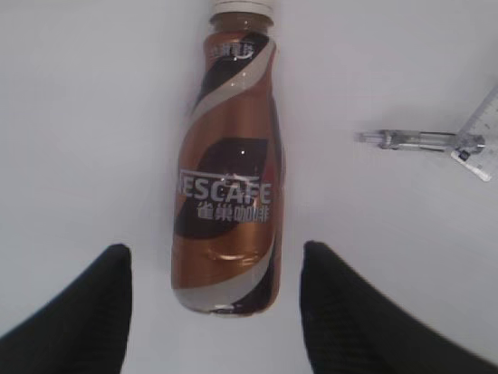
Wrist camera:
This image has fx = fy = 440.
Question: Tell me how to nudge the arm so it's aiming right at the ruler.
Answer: Right by 5.8 inches, up by 0.1 inches.

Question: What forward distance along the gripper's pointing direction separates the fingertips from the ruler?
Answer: 5.5 inches.

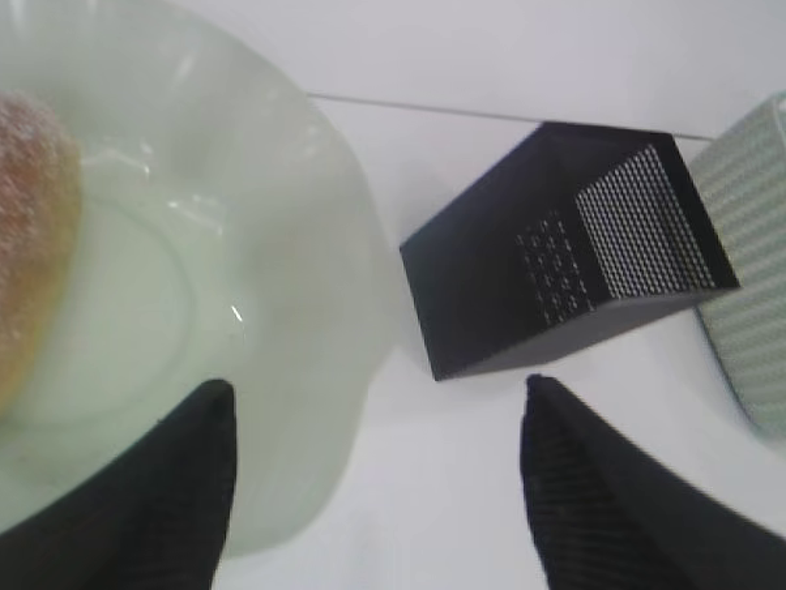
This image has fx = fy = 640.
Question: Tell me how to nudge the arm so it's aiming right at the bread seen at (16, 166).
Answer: Left by 4.5 inches, up by 1.0 inches.

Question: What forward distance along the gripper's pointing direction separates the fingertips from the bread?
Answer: 3.8 inches.

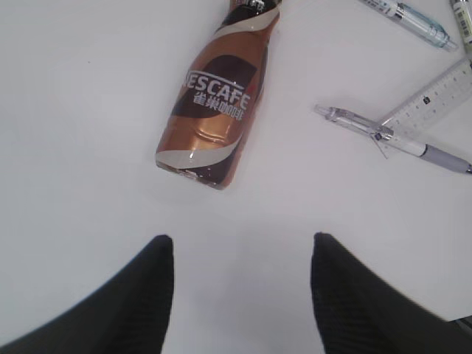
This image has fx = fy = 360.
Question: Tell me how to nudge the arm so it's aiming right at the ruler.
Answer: Right by 6.7 inches, up by 0.9 inches.

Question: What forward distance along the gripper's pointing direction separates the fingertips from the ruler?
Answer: 7.9 inches.

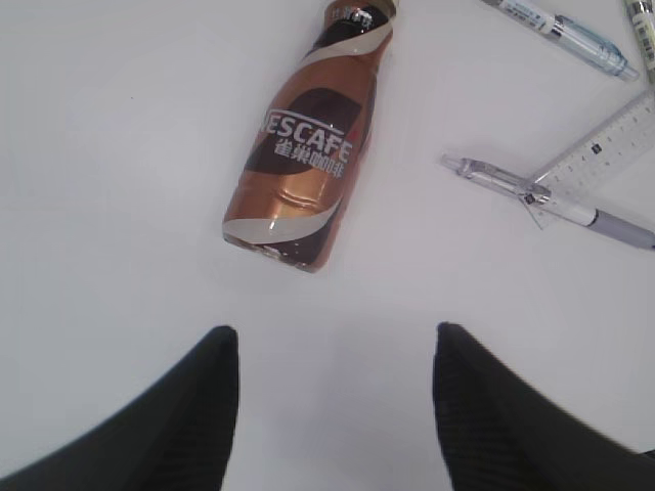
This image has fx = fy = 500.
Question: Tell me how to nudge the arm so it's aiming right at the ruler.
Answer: Right by 6.5 inches, up by 0.4 inches.

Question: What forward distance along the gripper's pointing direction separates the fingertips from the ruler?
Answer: 7.7 inches.

